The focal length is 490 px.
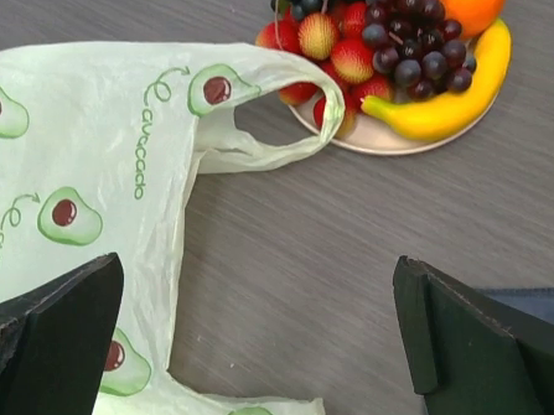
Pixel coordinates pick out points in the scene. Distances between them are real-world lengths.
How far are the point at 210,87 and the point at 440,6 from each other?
0.641ft

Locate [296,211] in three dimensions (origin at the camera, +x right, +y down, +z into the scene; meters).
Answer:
(0.017, 0.003, 0.420)

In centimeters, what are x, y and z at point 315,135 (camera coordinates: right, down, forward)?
(3.5, -6.6, 44.9)

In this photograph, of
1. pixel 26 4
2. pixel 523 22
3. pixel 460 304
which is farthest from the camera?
pixel 26 4

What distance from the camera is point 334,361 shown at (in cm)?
36.4

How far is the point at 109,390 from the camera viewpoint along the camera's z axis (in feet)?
1.09

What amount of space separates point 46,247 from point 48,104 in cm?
11.5

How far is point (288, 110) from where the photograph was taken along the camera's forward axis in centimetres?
46.5

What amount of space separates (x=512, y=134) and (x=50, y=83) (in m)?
0.39

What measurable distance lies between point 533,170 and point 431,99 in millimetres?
108

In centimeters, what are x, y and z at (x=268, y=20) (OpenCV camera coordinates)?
(-0.9, -19.9, 51.8)

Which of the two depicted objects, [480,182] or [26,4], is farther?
[26,4]

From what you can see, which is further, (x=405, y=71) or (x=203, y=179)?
(x=203, y=179)

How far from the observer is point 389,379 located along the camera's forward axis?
0.35 m

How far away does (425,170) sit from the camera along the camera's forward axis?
42.4 centimetres

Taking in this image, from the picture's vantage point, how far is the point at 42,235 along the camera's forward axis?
386 mm

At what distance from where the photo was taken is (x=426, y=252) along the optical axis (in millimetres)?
393

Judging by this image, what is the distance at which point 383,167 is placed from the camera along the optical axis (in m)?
0.43

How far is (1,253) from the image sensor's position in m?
0.39

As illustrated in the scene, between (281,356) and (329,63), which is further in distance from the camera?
(329,63)

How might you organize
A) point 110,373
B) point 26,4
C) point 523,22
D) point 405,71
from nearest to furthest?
point 110,373, point 405,71, point 523,22, point 26,4

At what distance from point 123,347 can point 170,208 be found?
0.346 ft

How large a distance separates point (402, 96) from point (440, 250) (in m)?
0.14
